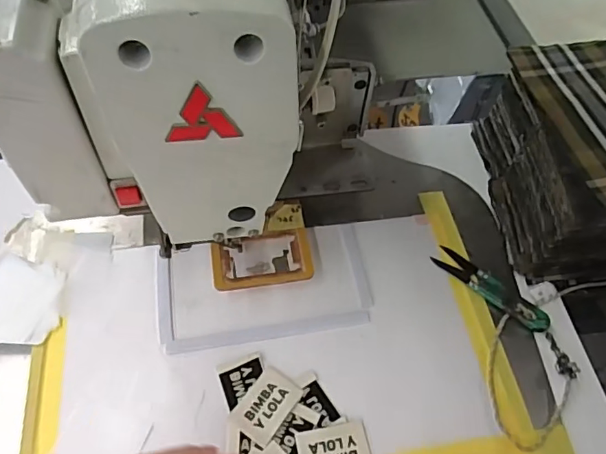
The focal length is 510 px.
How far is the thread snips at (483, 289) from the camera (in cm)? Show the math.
Edge pixels: (440, 247), (550, 324)
Physical span ~ 11.4 cm
Apparent span = sqrt((550 - 440)**2 + (324 - 247)**2) = 134 px
Distance = focal length * physical span / apparent span = 510 * 11.4 / 134 = 43.4 cm
